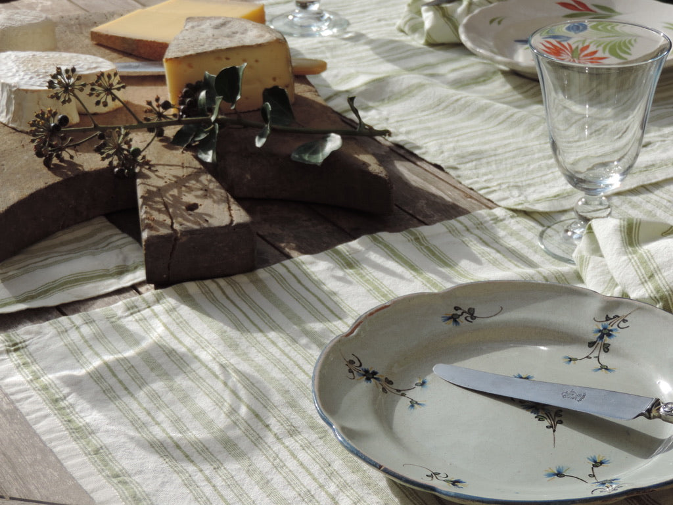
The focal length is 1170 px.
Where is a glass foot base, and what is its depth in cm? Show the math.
Position in the image: (309, 24)
Edge pixels: (269, 24), (348, 24)
Span in the image = 348 - 269 = 79 px
Real span ≈ 8.0 cm
Depth = focal length · real span / span in the image = 1170 · 8.0 / 79 = 118.5 cm
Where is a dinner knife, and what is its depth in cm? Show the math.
Position in the image: (159, 68)
Edge pixels: (116, 68), (326, 66)
Span in the image = √((326 - 116)² + (68 - 66)²) = 210 px
Real span ≈ 17.4 cm
Depth = focal length · real span / span in the image = 1170 · 17.4 / 210 = 96.9 cm
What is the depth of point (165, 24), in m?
1.06
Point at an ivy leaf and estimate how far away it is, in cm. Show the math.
Position in the image: (317, 149)
Edge pixels: (292, 160), (340, 139)
Span in the image = √((340 - 292)² + (160 - 139)²) = 52 px
Real span ≈ 3.7 cm
Depth = focal length · real span / span in the image = 1170 · 3.7 / 52 = 83.2 cm
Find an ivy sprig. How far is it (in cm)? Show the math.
Position in the image: (185, 115)
Edge pixels: (31, 120), (387, 131)
Span in the image = √((387 - 31)² + (131 - 120)²) = 356 px
Real span ≈ 25.2 cm
Depth = focal length · real span / span in the image = 1170 · 25.2 / 356 = 82.8 cm
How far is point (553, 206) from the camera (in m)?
0.84
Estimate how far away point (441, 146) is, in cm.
93.0
